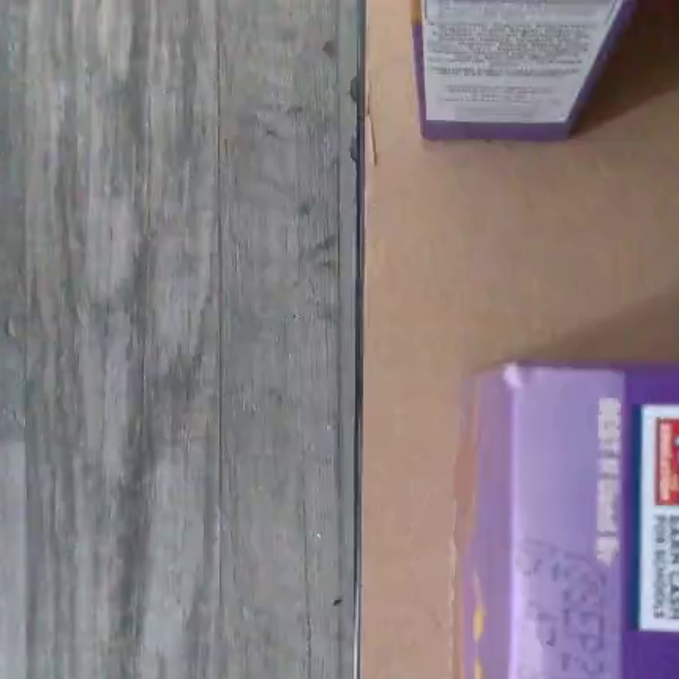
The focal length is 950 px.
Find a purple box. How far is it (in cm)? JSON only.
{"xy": [509, 70], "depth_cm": 23.7}
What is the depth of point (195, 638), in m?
0.376
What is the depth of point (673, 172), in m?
0.305
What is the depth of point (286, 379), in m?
0.375
